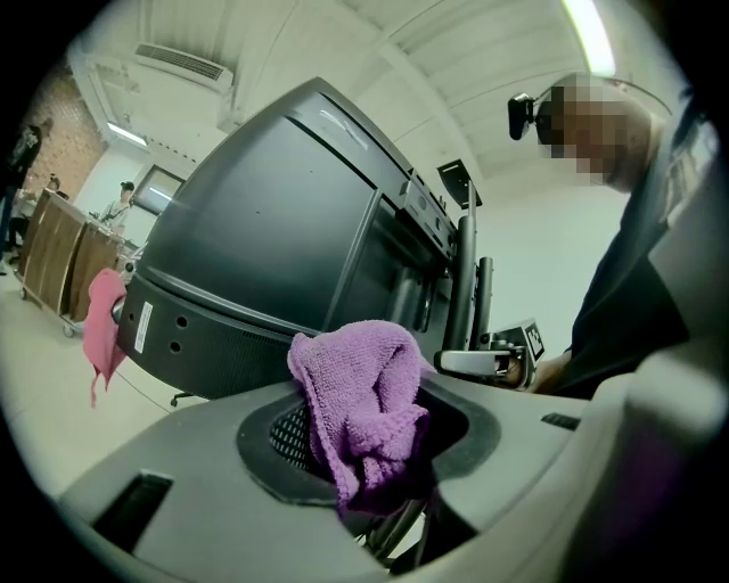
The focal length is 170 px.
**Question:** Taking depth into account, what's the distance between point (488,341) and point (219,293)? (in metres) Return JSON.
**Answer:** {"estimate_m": 0.397}

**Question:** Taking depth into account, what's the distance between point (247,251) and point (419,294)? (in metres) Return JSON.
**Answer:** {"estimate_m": 0.345}

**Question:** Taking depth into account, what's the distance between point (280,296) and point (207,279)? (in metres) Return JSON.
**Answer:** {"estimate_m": 0.100}

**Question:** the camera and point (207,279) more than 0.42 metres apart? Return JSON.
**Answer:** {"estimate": false}

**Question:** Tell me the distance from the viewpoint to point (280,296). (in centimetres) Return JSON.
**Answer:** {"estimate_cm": 23.2}

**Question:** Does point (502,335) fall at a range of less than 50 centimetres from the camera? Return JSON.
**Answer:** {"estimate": true}

